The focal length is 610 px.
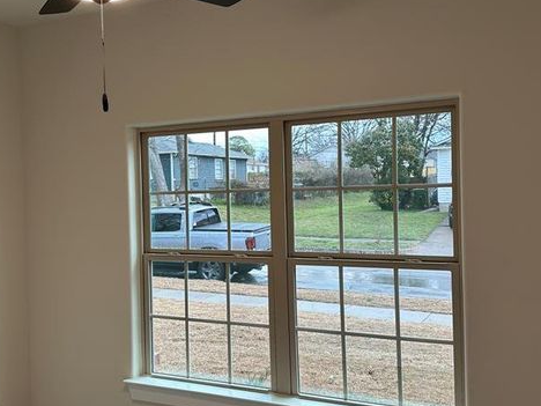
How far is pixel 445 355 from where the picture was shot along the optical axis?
2751 mm

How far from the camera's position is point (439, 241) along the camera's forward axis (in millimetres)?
2753

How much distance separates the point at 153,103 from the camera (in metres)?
3.14

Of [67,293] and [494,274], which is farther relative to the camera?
[67,293]

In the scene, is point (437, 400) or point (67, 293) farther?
point (67, 293)

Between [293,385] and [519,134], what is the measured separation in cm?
151

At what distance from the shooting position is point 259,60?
2.91 metres

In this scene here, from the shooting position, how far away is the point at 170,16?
10.1ft

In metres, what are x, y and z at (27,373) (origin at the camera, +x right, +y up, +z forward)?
(-1.43, -1.00, 3.46)

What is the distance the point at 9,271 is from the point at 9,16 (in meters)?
1.42

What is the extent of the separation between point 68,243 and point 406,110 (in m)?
1.93

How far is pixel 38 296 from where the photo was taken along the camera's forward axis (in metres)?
3.44

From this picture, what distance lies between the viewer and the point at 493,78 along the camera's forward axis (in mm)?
2549

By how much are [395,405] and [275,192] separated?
111 cm

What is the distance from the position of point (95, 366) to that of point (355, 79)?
205 cm

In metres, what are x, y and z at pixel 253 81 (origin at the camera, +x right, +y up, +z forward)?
(-0.08, 0.58, 2.93)

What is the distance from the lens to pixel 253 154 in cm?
306

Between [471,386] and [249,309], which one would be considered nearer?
[471,386]

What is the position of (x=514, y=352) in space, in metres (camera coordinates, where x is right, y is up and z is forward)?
(0.96, -0.59, 2.54)

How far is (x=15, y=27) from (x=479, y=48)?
2494 millimetres

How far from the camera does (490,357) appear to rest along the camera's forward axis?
2578mm
